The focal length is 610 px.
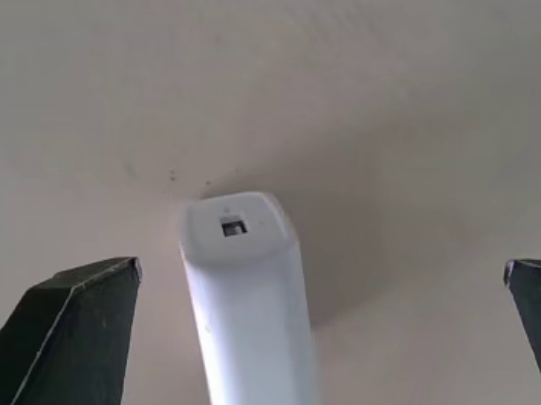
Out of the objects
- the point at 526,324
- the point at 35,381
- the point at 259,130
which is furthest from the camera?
the point at 259,130

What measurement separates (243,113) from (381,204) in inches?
1.66

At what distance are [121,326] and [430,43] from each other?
95mm

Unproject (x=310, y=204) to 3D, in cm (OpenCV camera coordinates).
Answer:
(1.0, 0.0, 15.0)

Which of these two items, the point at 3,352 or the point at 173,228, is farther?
the point at 173,228

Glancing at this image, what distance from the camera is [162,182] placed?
14.1 centimetres

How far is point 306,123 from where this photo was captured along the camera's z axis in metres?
0.14

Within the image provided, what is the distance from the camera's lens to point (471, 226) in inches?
6.24

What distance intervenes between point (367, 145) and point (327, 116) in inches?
0.50

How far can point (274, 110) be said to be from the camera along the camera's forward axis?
0.14m

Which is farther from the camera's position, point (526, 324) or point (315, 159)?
point (315, 159)

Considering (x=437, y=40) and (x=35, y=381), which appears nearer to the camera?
(x=35, y=381)

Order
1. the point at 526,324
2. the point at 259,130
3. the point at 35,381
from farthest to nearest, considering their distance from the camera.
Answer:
the point at 259,130
the point at 526,324
the point at 35,381

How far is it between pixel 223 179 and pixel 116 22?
0.04 metres

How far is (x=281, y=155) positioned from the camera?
0.14 metres

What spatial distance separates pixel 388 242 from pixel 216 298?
5.6 centimetres

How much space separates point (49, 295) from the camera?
76mm

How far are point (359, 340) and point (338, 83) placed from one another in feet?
0.22

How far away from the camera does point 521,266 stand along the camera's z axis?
4.05 inches

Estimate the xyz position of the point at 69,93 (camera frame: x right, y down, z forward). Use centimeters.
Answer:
(-4.3, -2.3, 13.1)

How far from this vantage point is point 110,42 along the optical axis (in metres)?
0.13

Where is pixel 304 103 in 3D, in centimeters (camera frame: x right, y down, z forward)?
(0.8, -2.3, 14.1)

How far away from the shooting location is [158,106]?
0.14 m
